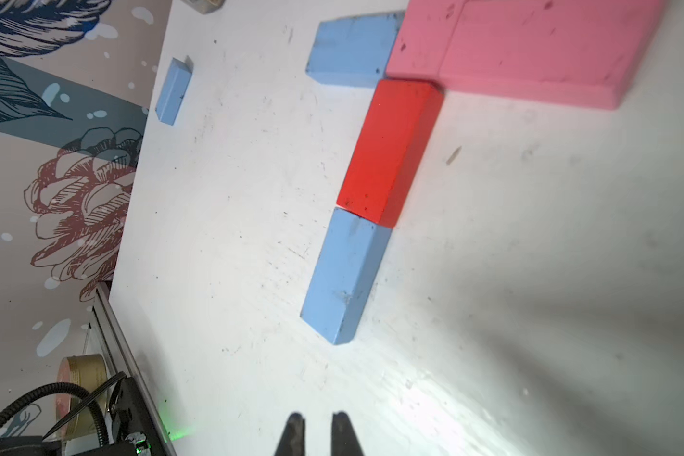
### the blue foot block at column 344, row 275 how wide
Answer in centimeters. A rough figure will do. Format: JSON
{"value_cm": 3}

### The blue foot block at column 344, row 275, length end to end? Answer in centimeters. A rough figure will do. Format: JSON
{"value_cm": 6}

